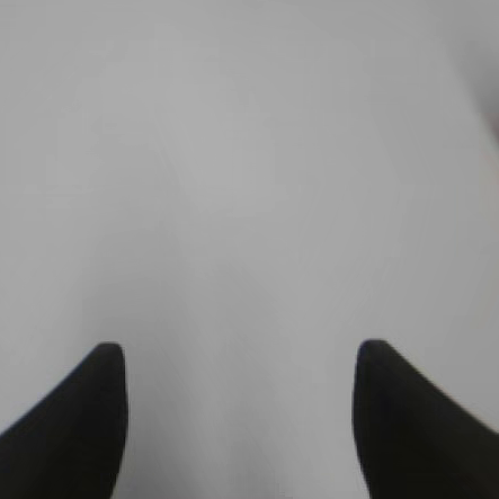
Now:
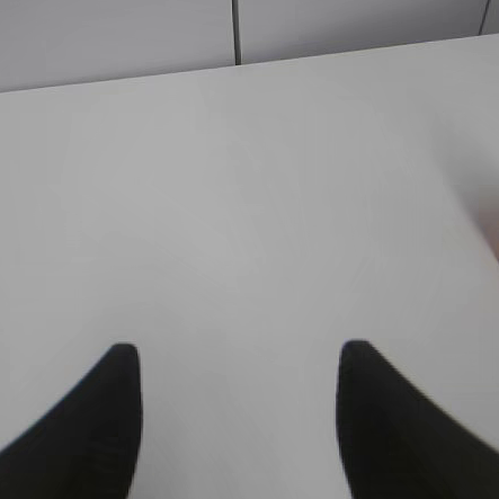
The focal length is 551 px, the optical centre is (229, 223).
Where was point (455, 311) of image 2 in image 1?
[466, 237]
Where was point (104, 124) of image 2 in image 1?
[83, 19]
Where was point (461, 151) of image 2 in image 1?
[485, 50]
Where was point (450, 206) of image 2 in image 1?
[468, 116]
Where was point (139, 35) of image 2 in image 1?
out of view
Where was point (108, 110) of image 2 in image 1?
[88, 2]
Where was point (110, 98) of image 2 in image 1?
out of view
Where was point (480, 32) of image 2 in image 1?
out of view
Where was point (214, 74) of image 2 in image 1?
out of view
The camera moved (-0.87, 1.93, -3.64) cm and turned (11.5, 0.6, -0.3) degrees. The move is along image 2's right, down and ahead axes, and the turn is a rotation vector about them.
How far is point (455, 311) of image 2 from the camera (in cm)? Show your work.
Match in image 1: (466, 237)
Lens distortion: small
Corrected for the turn = (466, 237) rotated by (-11.5, -0.6, 0.3) degrees = (465, 351)
Disparity in y = 351 − 311 = 40 px
Pixels from centre = 351 − 223 = 128 px
Depth = (focal length × move down − pixels from centre × move ahead) / disparity = (551 × 1.93 − 128 × (-3.64)) / 40 = (1063.43 − (-465.92)) / 40 = 1529.35 / 40 = 38.2 cm
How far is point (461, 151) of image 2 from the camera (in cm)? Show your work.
Match in image 1: (485, 50)
Lens distortion: small
Corrected for the turn = (485, 50) rotated by (-11.5, -0.6, 0.3) degrees = (468, 168)
Disparity in y = 168 − 151 = 17 px
Pixels from centre = 168 − 223 = -55 px
Depth = (focal length × move down − pixels from centre × move ahead) / disparity = (551 × 1.93 − (-55) × (-3.64)) / 17 = (1063.43 − 200.2) / 17 = 863.23 / 17 = 50.8 cm
